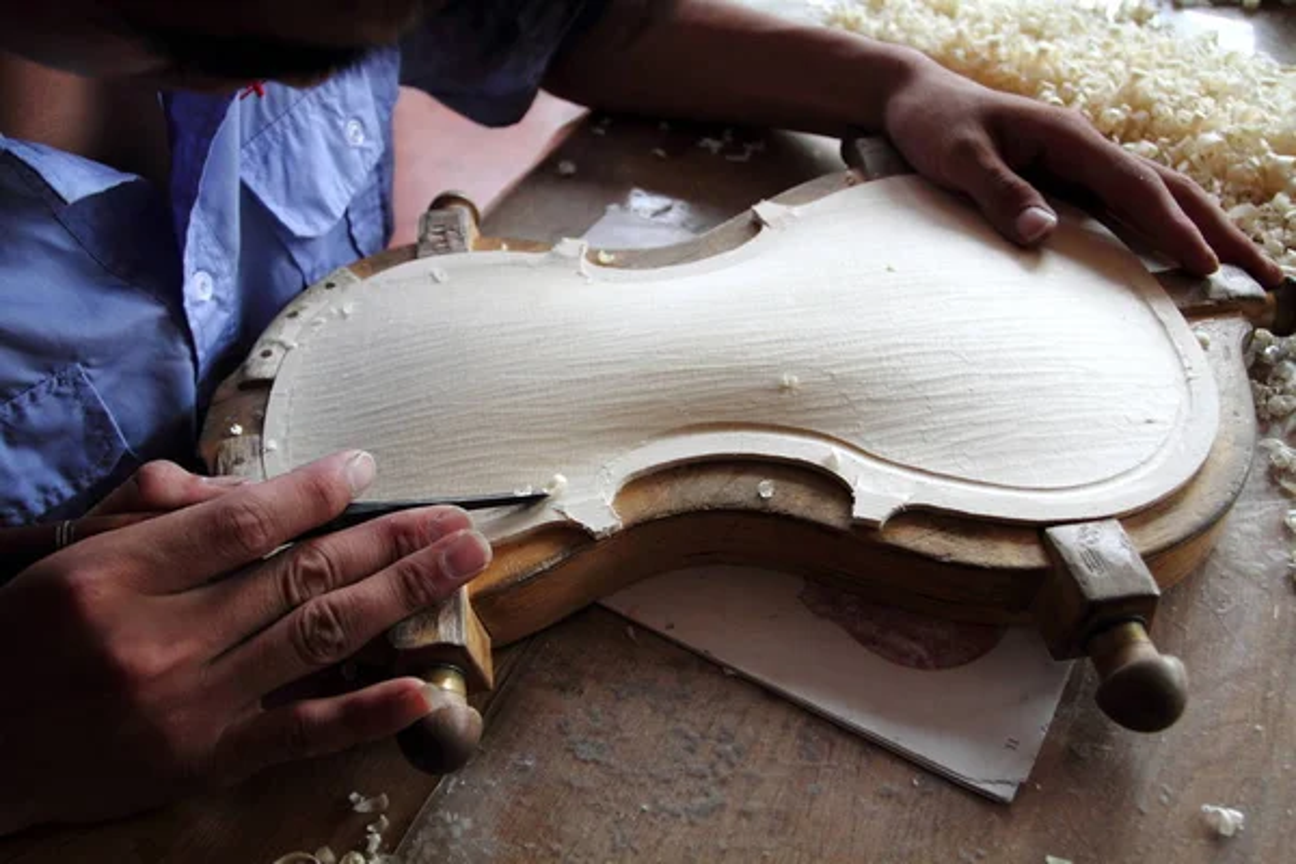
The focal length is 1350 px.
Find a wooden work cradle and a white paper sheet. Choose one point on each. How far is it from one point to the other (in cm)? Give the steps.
Wooden work cradle: pixel (808, 506), depth ≈ 50.2 cm
White paper sheet: pixel (865, 683), depth ≈ 50.2 cm
Gap in the image plane ≈ 6.9 cm
Depth gap = 50.2 - 50.2 = 0.0 cm
Total distance = sqrt(gap in the image plane^2 + depth gap^2) = sqrt(6.9^2 + 0.0^2) = 6.9 cm
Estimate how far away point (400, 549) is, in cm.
47.0
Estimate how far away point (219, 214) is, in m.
0.580
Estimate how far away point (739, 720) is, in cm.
49.6
